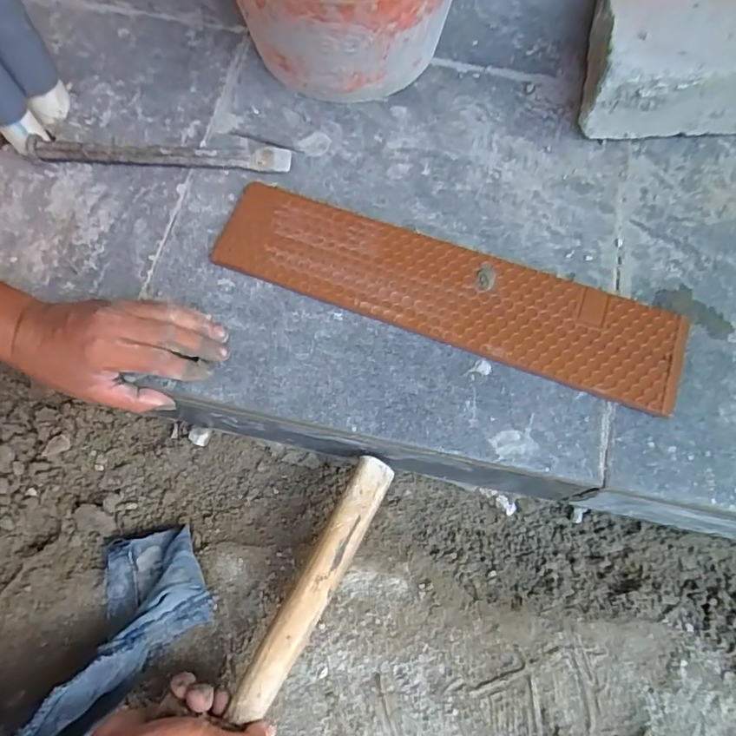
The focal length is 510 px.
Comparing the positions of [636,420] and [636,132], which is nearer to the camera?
[636,420]

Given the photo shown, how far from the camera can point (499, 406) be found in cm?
41.2

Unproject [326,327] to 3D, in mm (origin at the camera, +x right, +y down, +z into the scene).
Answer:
(-35, -34, 433)

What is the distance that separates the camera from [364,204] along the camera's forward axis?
18.63 inches

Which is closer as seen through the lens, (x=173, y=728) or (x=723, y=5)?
(x=173, y=728)

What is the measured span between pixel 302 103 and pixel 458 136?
0.160 m

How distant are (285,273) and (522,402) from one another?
0.226 metres

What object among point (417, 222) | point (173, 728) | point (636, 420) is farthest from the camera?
point (417, 222)

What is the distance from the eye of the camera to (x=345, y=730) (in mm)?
408

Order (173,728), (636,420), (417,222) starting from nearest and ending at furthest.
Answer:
(173,728)
(636,420)
(417,222)

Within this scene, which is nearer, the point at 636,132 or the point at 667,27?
the point at 667,27

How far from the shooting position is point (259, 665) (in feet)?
1.246

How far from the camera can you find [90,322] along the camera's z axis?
36.7 cm

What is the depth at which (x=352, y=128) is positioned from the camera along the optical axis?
0.500 metres

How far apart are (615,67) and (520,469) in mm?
347

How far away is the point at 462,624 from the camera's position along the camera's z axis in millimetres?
437

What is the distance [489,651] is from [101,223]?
0.509 m

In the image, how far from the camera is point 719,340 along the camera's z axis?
1.425 feet

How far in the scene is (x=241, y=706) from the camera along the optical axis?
14.63 inches

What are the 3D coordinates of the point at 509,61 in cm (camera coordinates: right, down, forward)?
(14.7, -31.9, 52.9)

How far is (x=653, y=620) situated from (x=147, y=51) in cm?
74.6

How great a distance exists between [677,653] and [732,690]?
48 mm

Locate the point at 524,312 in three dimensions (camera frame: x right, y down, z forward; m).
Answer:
(0.132, -0.046, 0.428)
